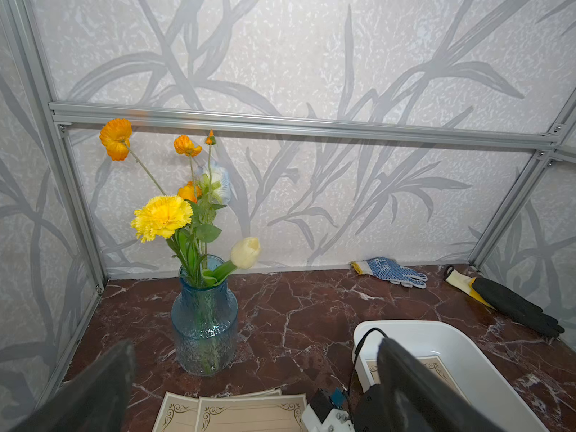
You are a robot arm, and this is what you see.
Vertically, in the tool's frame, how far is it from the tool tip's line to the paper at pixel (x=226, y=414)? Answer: 37.7 cm down.
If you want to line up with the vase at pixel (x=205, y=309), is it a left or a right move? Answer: Left.
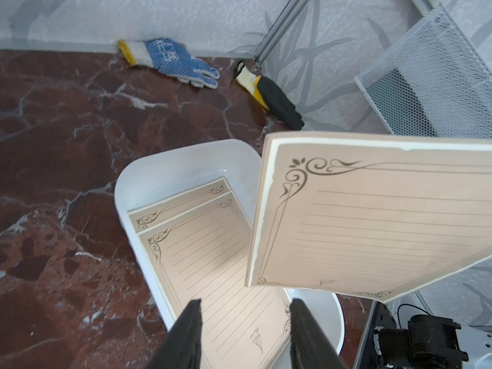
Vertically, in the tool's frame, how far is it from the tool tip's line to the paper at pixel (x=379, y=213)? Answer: 0.9 cm up.
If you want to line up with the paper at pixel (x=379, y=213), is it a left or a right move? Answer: Right.
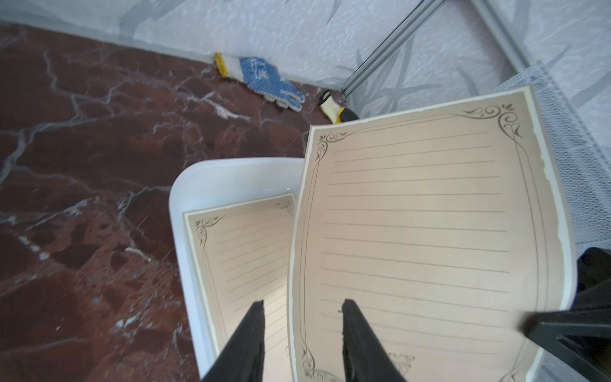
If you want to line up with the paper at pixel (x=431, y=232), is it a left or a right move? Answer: Right.
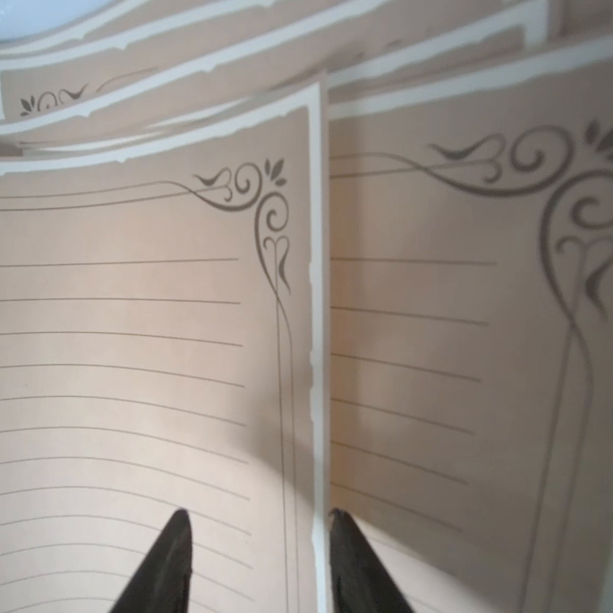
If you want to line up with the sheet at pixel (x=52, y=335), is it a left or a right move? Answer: Left.
